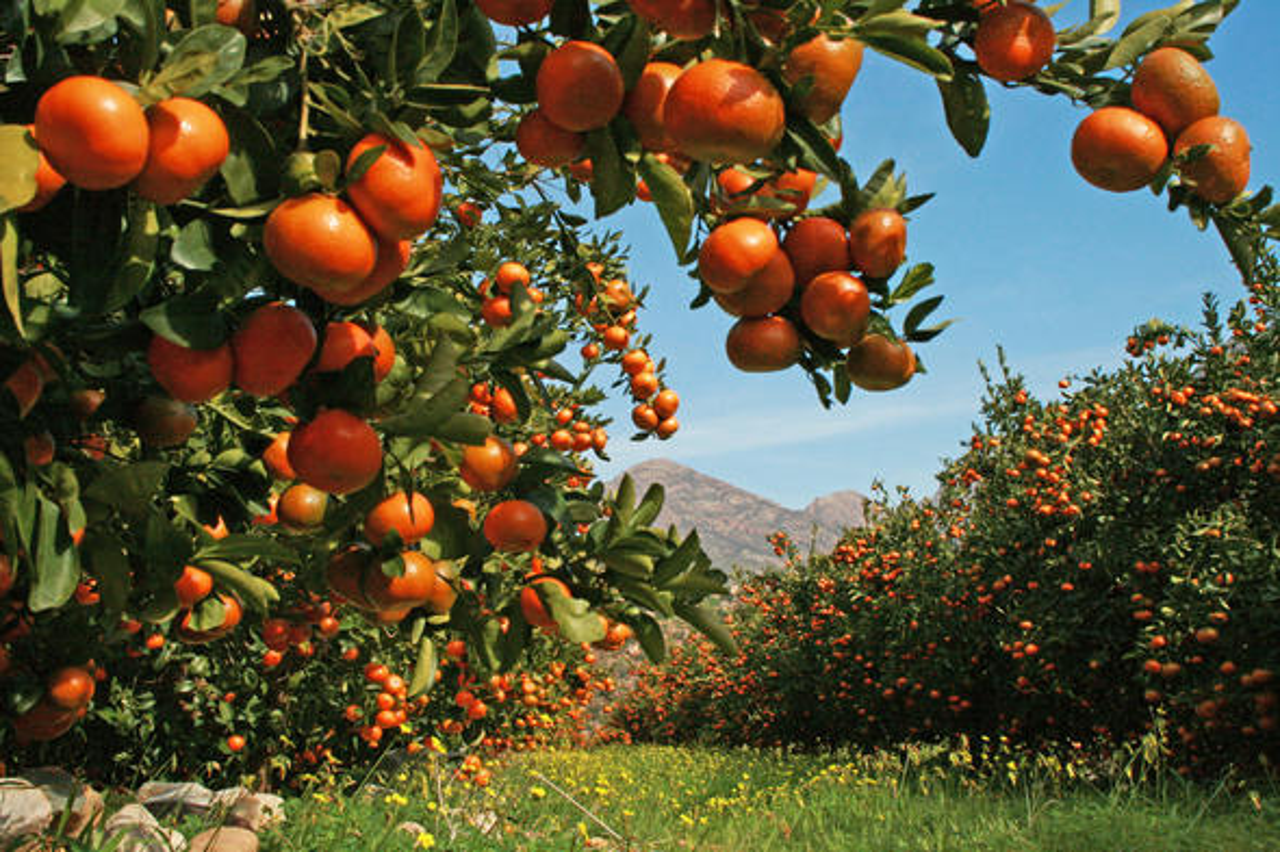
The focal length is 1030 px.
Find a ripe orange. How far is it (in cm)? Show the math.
Location: (723, 113)
Edge pixels: (667, 102), (786, 124)
Apparent span = √((786 − 667)² + (124 − 102)²) = 121 px
True span ≈ 7.0 cm
Distance from the camera = focal length × true span / apparent span = 1030 × 7.0 / 121 = 59.6 cm
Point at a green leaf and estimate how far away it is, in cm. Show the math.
Location: (53, 560)
Edge pixels: (53, 504), (53, 608)
Apparent span = 608 − 504 = 104 px
True span ≈ 7.4 cm
Distance from the camera = focal length × true span / apparent span = 1030 × 7.4 / 104 = 73.3 cm
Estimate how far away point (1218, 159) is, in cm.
63.6
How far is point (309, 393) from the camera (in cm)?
77.5
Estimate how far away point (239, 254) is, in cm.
70.4
